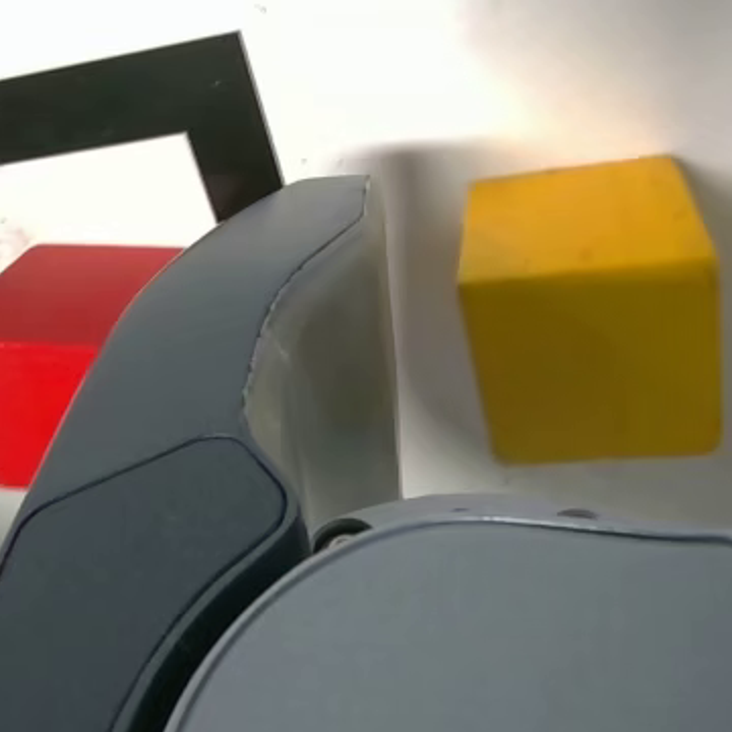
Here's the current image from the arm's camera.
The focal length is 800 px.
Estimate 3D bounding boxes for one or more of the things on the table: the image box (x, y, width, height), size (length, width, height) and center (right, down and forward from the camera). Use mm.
- yellow cube: [458, 157, 264, 307], [38, 34, 50], [39, -14, 143] mm

